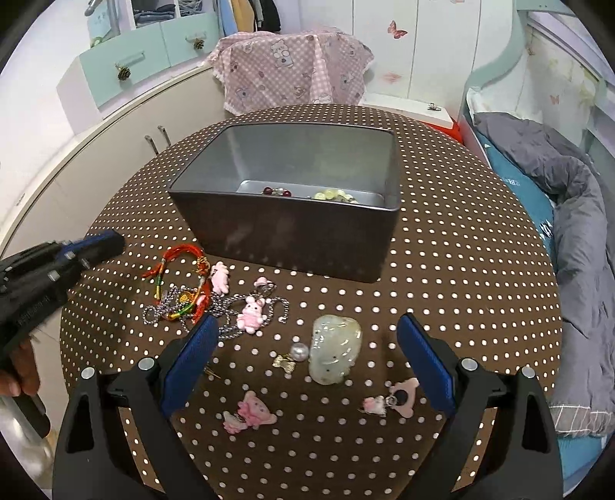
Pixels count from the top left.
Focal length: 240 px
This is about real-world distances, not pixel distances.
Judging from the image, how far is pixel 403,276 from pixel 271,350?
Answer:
Close to 10.4cm.
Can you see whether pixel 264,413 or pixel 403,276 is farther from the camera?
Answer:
That's pixel 403,276.
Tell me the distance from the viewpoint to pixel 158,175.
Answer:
27.3cm.
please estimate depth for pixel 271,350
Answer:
It's roughly 13.7cm from the lens.
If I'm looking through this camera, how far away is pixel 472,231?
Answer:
It's 18.1cm away.
